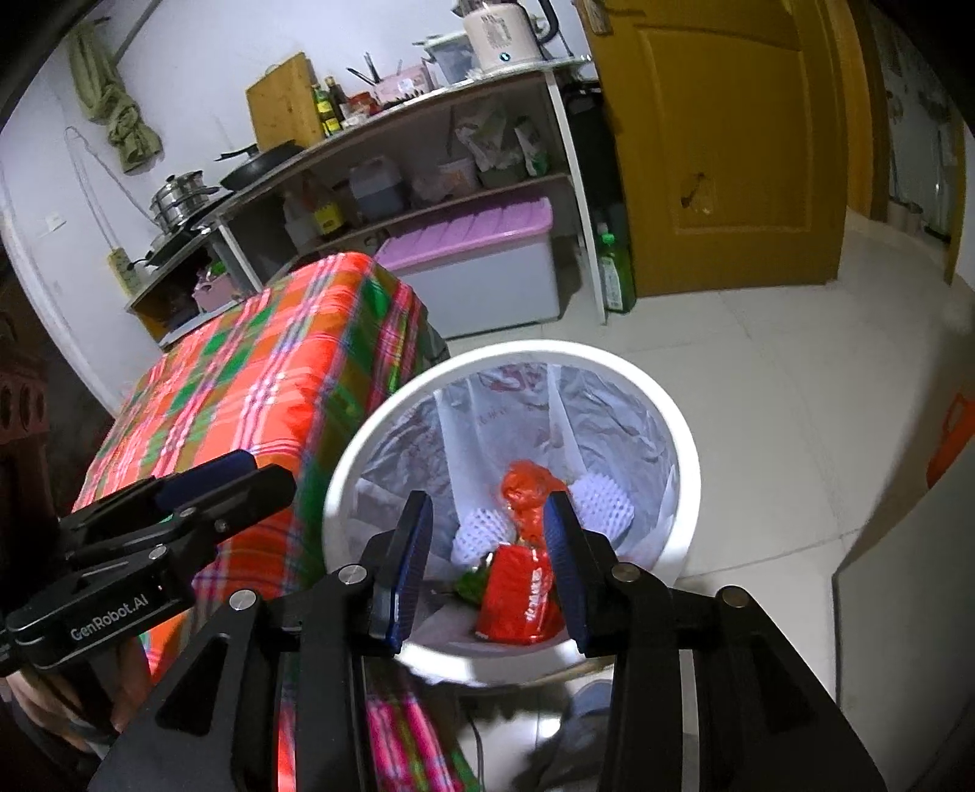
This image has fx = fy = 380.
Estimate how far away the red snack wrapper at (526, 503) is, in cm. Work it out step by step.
Real size ~ 5.8 cm
Edge pixels: (516, 530), (542, 466)
Size in the image = sqrt((542 - 516)**2 + (530 - 466)**2) = 69 px
Depth = focal length * real size / size in the image = 380 * 5.8 / 69 = 31.9 cm
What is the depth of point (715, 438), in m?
0.689
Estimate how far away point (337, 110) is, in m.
0.889
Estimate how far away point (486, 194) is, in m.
1.002
